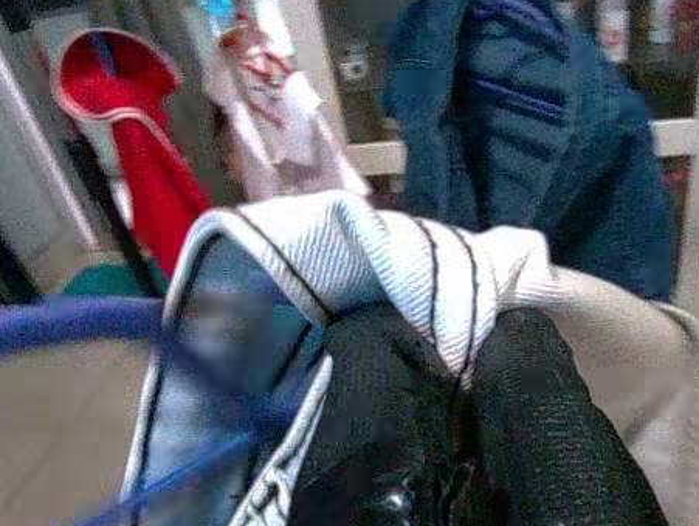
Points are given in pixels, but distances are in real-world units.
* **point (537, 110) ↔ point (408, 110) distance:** 11.5 cm.
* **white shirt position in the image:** (368, 252)
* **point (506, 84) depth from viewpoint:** 51.3 cm.
